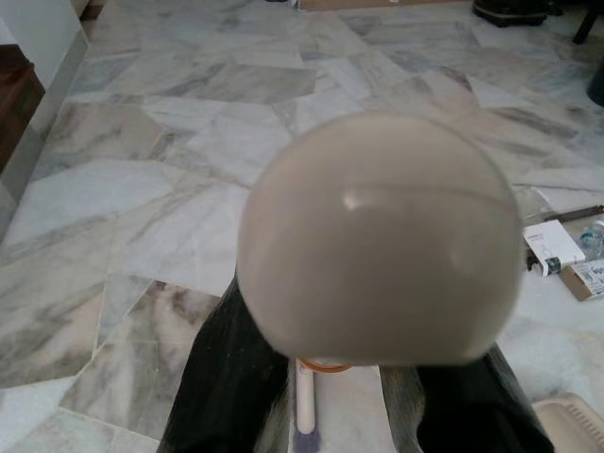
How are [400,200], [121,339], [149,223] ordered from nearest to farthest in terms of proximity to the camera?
[400,200], [121,339], [149,223]

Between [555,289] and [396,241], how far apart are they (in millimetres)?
1000

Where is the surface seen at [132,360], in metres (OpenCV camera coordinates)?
(-0.353, 0.273, 0.784)

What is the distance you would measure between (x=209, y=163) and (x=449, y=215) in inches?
46.09

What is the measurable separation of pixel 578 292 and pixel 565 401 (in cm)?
28.7

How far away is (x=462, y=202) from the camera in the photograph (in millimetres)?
72

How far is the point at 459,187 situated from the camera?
0.239 feet

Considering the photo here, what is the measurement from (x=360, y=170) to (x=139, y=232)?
3.368 ft

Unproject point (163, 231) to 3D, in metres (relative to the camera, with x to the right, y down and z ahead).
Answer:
(-0.369, 0.013, 1.000)

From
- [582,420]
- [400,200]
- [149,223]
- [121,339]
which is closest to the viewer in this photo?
[400,200]

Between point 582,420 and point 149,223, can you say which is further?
point 149,223

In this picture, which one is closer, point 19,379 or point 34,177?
point 19,379

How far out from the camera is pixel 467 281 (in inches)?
2.75

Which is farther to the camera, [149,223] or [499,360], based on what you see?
[149,223]

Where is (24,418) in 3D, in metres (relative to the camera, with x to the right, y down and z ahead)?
(-0.525, 0.358, 0.719)

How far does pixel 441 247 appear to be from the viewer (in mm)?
68

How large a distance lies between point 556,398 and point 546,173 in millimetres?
711

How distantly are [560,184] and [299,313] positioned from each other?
1.300m

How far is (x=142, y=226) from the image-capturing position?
3.321ft

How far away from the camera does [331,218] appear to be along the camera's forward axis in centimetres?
6.8

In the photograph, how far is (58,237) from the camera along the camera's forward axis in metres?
0.988

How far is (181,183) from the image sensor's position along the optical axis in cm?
112.0

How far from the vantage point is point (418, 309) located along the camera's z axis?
6.8 centimetres
